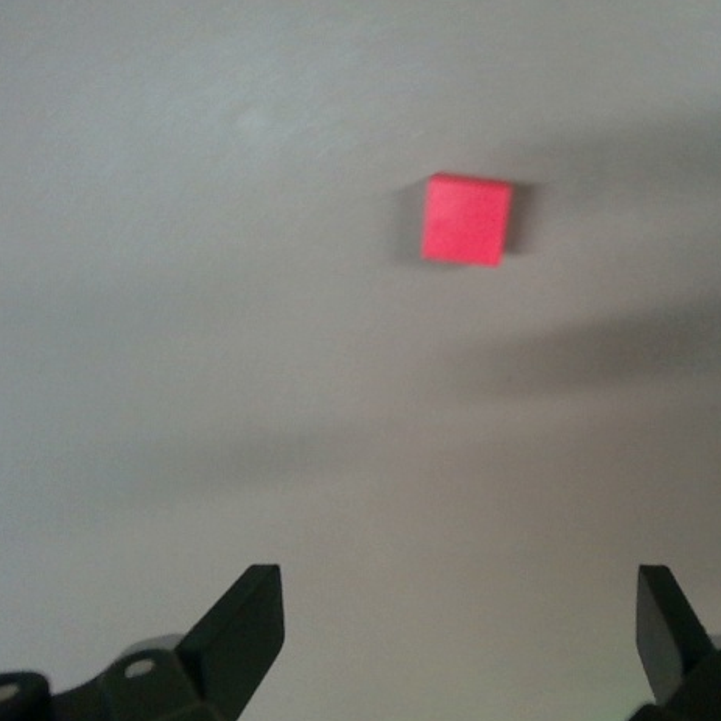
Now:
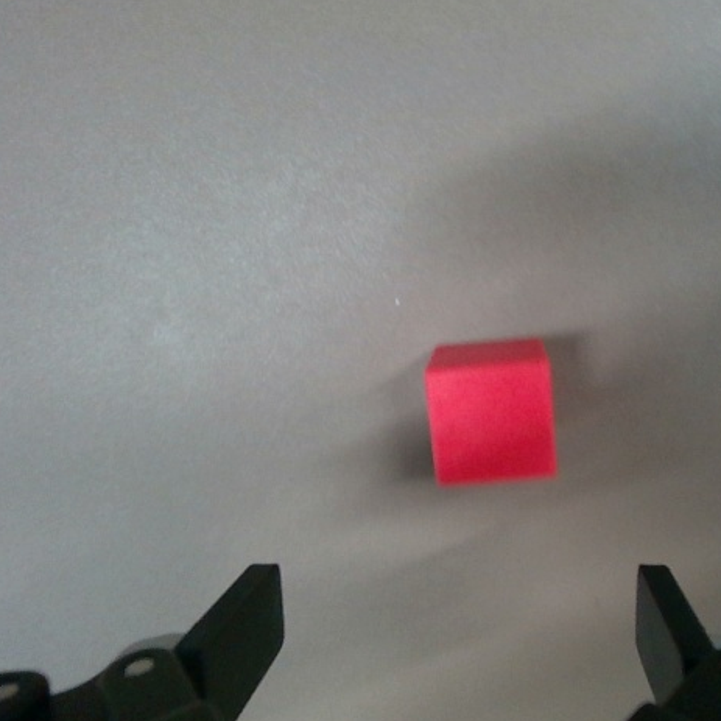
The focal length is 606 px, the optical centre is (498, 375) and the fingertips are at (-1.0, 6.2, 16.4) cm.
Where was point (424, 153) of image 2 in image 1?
[457, 31]
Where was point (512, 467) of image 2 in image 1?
[473, 253]
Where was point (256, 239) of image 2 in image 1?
[327, 66]
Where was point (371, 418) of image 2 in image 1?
[382, 212]
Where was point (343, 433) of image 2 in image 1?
[360, 219]
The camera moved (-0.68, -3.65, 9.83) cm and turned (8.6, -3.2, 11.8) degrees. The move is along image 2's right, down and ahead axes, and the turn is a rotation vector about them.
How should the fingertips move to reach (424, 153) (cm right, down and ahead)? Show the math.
Same point in image 1: (457, 31)
Lens distortion: small, but there's too little parallax to triangulate reliably
Depth ~ 18.5 cm
Right of the camera = (x - centre x) * depth / focal length = (424 - 498) * 18.5 / 606 = -2.3 cm
Down from the camera = (y - centre y) * depth / focal length = (153 - 375) * 18.5 / 606 = -6.8 cm
Offset = (right, down, depth) - fingertips = (-2.3, -6.8, 18.5) - (-1.0, 6.2, 16.4) = (-1.3, -13.0, 2.1) cm
Between the fingers? no
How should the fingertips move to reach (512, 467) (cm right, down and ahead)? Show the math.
Same point in image 1: (473, 253)
Lens distortion: small
Corrected for the turn = (473, 253) rotated by (-8.6, 3.2, -11.8) degrees = (492, 349)
Shift in y = 349 - 467 = -118 px
Pixels from centre = 349 - 375 = -26 px
Depth = (focal length * move down - pixels from centre * move ahead) / shift = (606 * (-3.65) - (-26) * 9.83) / (-118) = (-2211.9 - (-255.58)) / (-118) = -1956.32 / (-118) = 16.6 cm
Right of the camera = (x - centre x) * depth / focal length = (512 - 498) * 16.6 / 606 = 0.4 cm
Down from the camera = (y - centre y) * depth / focal length = (467 - 375) * 16.6 / 606 = 2.5 cm
Offset = (right, down, depth) - fingertips = (0.4, 2.5, 16.6) - (-1.0, 6.2, 16.4) = (1.4, -3.7, 0.2) cm
Between the fingers? no
